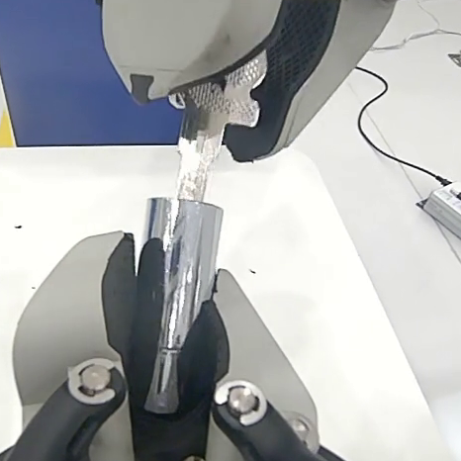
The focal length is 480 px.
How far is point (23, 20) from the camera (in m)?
0.558
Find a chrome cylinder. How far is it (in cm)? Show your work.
Position in the image: (187, 227)
Edges: (164, 412), (186, 200)
Span in pixels = √((186 − 164)² + (412 − 200)²) = 213 px
Real span ≈ 4.7 cm
Distance from the camera = focal length × real span ÷ span in pixels = 480 × 4.7 ÷ 213 = 10.6 cm
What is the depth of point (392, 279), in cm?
131.3
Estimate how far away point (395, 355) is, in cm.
42.8
